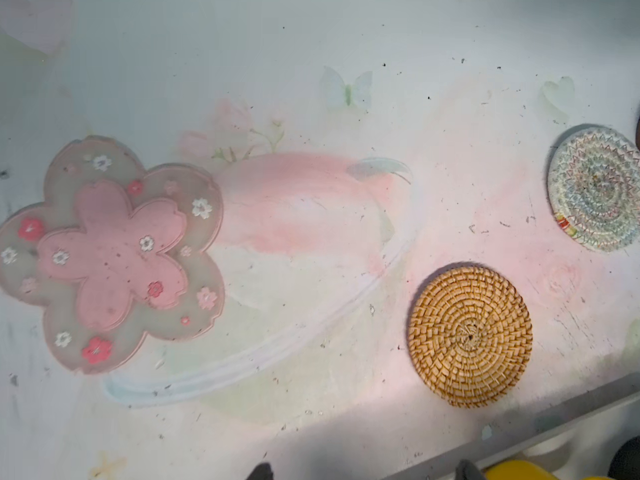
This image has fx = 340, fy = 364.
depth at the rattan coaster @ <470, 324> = 278 mm
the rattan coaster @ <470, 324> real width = 105 mm
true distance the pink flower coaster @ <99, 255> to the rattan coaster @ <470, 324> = 283 mm
